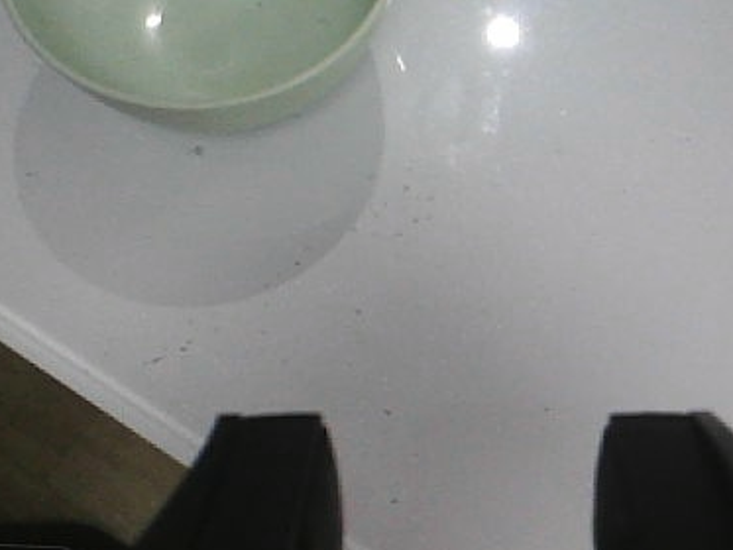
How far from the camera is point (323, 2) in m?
0.376

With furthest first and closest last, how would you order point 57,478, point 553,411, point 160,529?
1. point 57,478
2. point 553,411
3. point 160,529

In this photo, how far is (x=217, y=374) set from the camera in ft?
1.111

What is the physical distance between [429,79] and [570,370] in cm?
12.4

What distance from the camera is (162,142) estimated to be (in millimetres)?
366

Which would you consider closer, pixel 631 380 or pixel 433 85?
pixel 631 380

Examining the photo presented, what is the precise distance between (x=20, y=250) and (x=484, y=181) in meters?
0.168

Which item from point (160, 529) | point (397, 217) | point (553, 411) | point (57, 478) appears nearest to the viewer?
point (160, 529)

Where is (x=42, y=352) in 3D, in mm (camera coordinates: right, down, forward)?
(-110, 26, 343)

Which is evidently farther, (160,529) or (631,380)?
(631,380)

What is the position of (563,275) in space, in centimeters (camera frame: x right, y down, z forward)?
(7.1, 0.0, 34.5)

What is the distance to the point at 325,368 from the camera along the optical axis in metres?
0.338

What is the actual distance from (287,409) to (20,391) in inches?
34.69

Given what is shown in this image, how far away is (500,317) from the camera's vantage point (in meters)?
0.341

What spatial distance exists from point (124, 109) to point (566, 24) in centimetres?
17.6

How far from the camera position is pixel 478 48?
37.5 centimetres

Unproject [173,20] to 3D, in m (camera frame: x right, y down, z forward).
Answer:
(-0.073, -0.098, 0.374)

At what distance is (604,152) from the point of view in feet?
1.178

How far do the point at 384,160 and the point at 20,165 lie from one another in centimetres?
13.3

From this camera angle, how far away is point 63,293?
13.78 inches

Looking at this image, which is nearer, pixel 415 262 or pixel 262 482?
pixel 262 482

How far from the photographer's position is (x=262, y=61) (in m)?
0.370

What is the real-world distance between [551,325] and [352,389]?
2.88 inches
